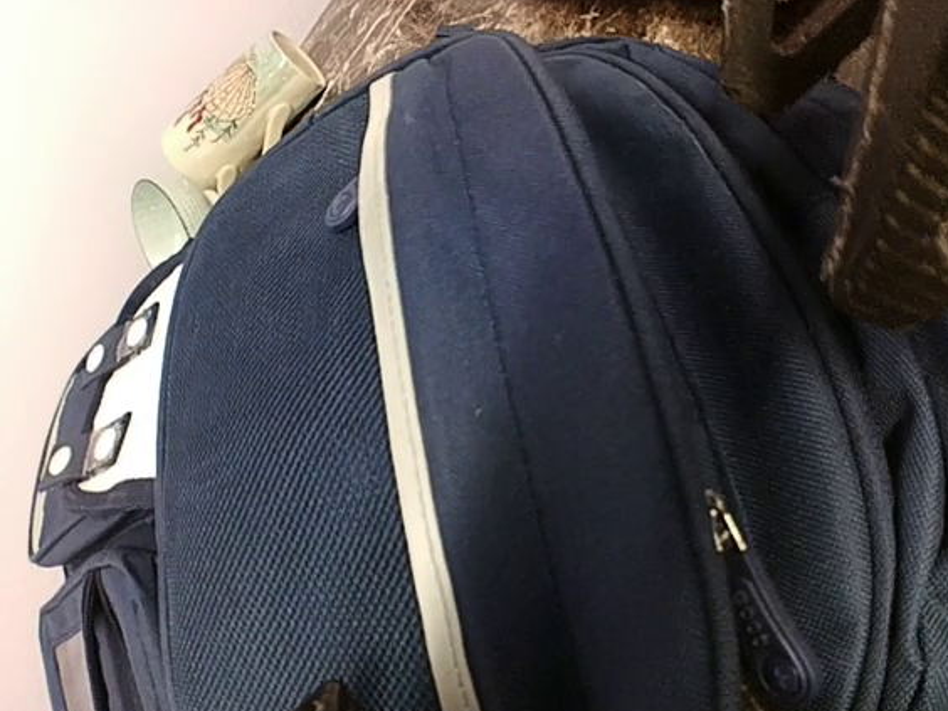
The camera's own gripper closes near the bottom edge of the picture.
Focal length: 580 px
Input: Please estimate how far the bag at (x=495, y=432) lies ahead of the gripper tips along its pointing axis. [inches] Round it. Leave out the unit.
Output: 1
